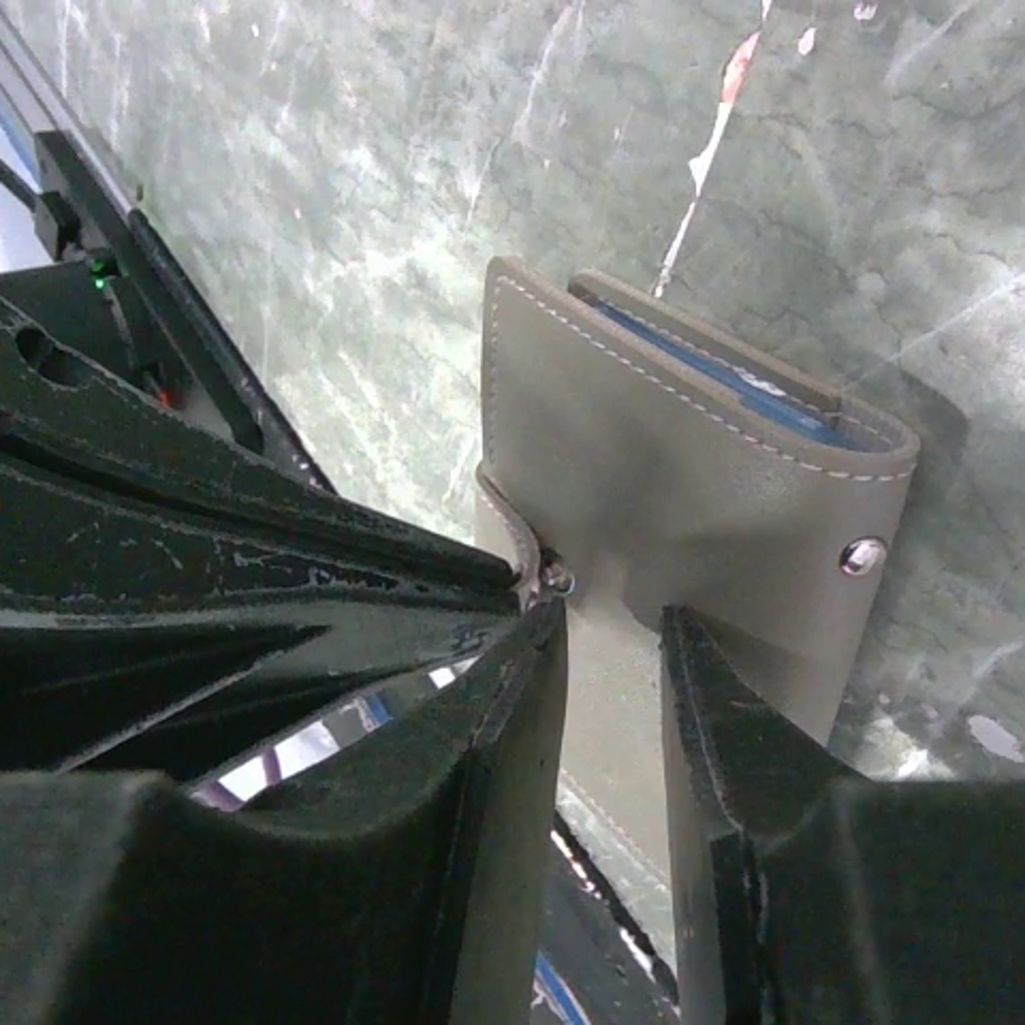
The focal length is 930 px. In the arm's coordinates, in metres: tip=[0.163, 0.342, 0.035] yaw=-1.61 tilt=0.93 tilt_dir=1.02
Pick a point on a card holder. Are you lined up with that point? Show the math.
Card holder: at (695, 481)
Spot straight below the gripper: (720, 573)
Error right in the image ≈ 0.011 m (measured in the arm's xy plane; from this camera angle, the point appears left of the landing spot)
Error up in the image ≈ 0.027 m
Image right, in the arm's axes = (cos(yaw), sin(yaw)) = (cos(-1.61), sin(-1.61)) = (-0.039, -0.999)
Image up, in the arm's axes = (-sin(yaw), cos(yaw)) = (0.999, -0.039)
Move = error right × image right + error up × image up = 0.011 × (-0.039, -0.999) + 0.027 × (0.999, -0.039) = (0.027, -0.012) m
New position = tip + move = (0.163, 0.342) + (0.027, -0.012) = (0.190, 0.330) m
Length of the move = √(0.027² + (-0.012)²) = 0.030 m
Lined up (within 0.02 m)? 0.030 ≥ 0.02, so no
